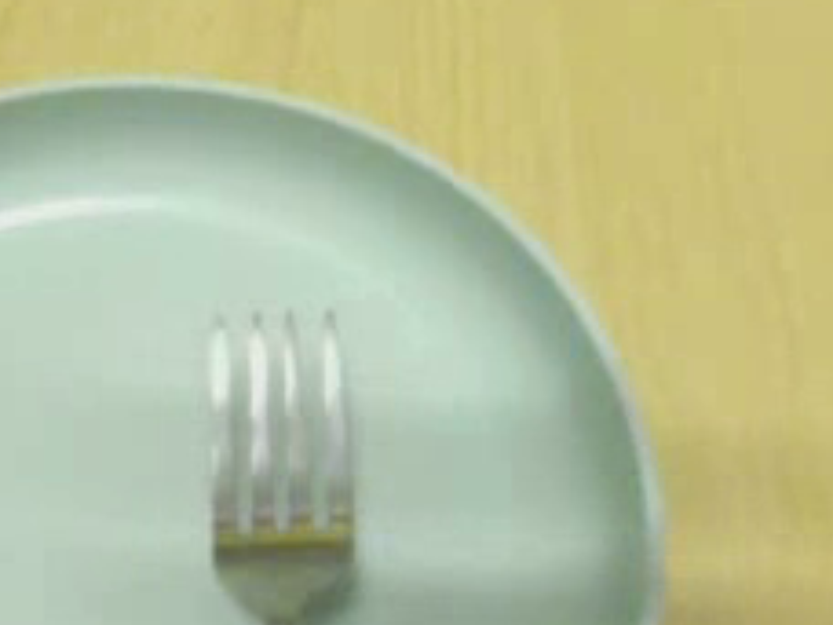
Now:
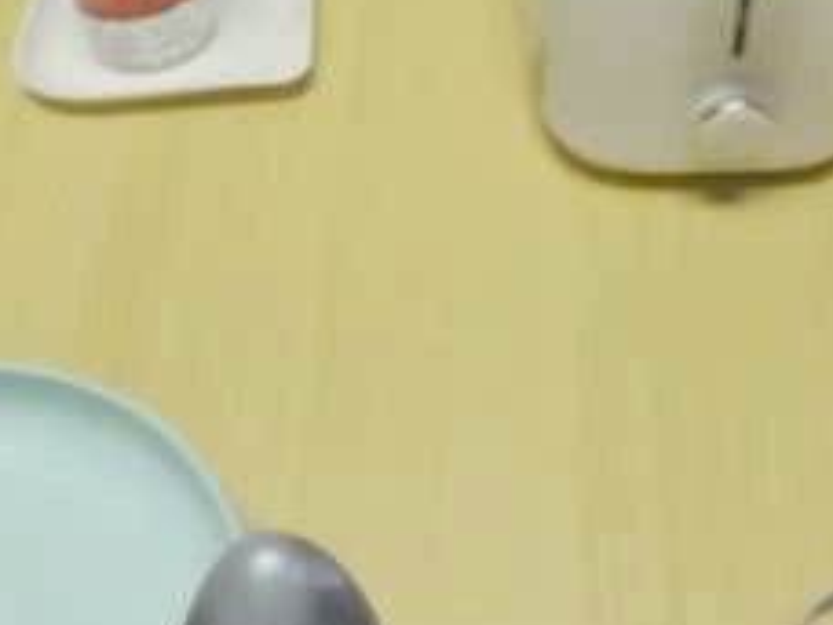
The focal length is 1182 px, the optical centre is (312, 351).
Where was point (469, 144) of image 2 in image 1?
out of view
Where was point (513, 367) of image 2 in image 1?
out of view
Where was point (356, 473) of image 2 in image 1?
[677, 249]
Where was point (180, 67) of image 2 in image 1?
out of view
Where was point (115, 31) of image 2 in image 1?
out of view
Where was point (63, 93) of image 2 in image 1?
out of view
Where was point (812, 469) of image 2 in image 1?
out of view
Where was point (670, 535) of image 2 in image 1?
out of view
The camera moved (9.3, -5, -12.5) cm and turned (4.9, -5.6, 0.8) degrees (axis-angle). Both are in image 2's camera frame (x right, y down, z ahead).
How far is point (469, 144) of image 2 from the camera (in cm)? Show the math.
In image 1: out of view, so can't triangulate
Estimated depth ≈ 47.1 cm
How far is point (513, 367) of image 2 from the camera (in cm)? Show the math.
In image 1: out of view, so can't triangulate
Estimated depth ≈ 39.4 cm
